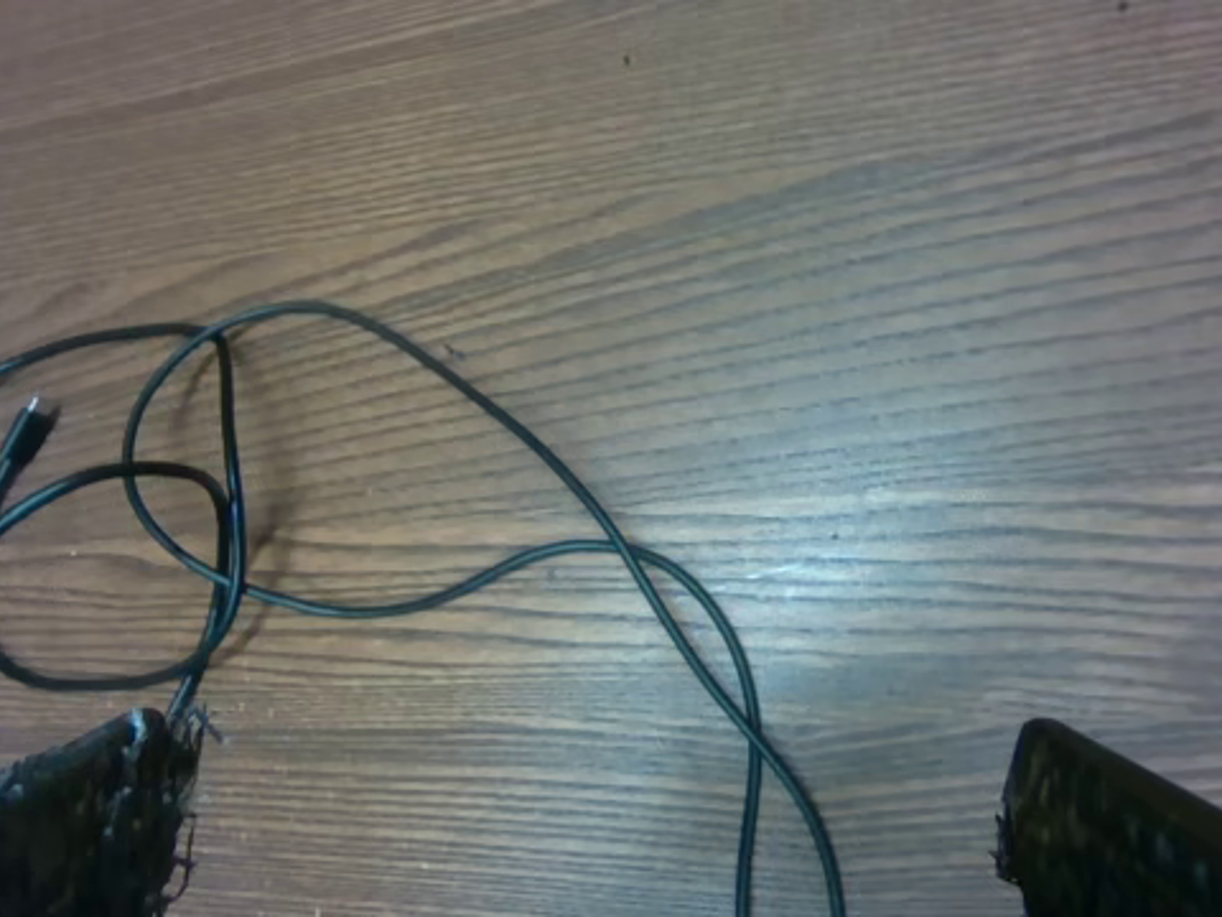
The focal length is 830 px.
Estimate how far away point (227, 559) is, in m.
0.319
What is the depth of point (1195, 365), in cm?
25.4
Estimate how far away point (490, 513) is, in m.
0.299
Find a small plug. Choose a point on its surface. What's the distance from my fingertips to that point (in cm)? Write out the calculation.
Where the fingertips would meet: pixel (607, 758), depth ~ 9.5 cm
Small plug: pixel (36, 419), depth ~ 35.4 cm
Forward = object depth - fingertip depth = 35.4 - 9.5 = 25.9 cm
Right of the fingertips ~ -24.7 cm
Down from the fingertips ~ -5.0 cm
Total distance = sqrt(forward**2 + right**2 + down**2) = sqrt(25.9**2 + (-24.7)**2 + (-5.0)**2) = 36.1 cm
